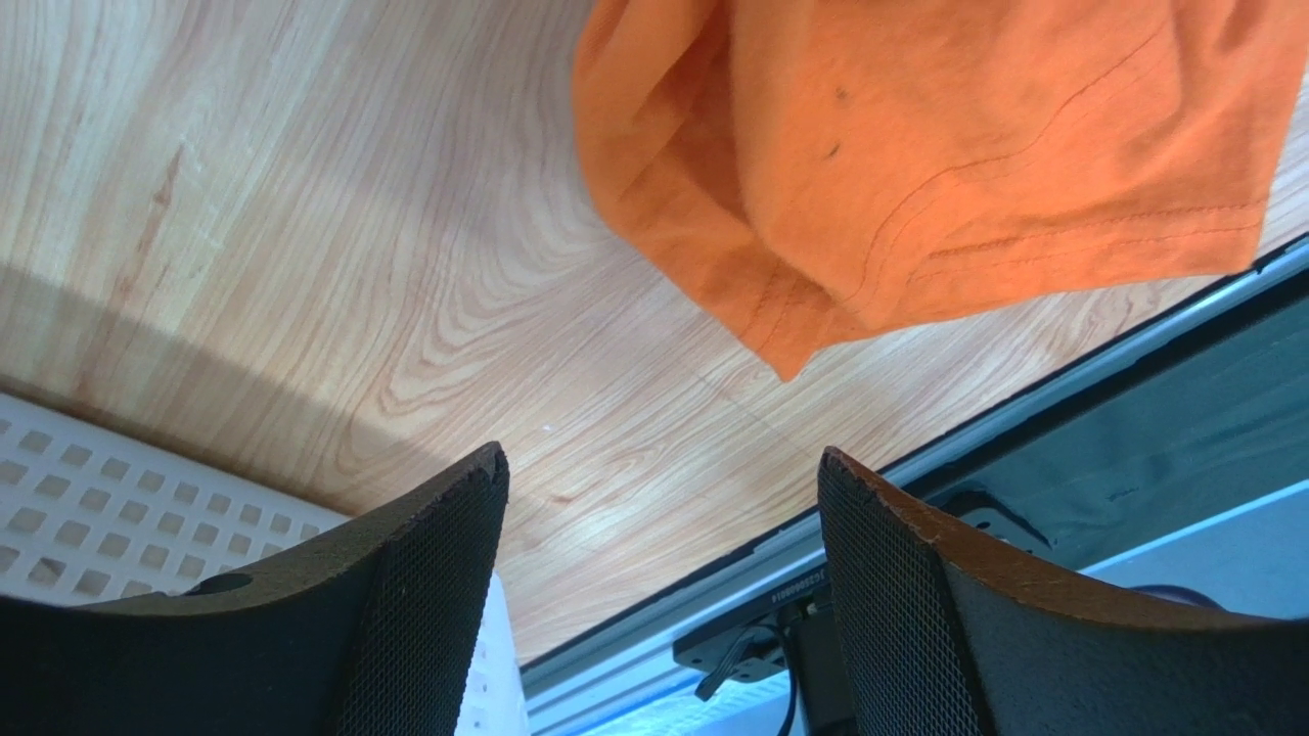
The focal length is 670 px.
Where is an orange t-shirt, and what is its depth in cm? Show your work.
Position in the image: (888, 165)
Edges: (590, 189), (1267, 189)
Apparent span = 1267 - 590 = 677 px
Physical span ~ 18.2 cm
Distance = focal length * physical span / apparent span = 670 * 18.2 / 677 = 18.0 cm
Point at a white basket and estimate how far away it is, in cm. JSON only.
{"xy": [129, 522], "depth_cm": 20.2}
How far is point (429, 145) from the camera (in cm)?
16.3
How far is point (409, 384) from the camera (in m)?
0.22
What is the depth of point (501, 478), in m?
0.14
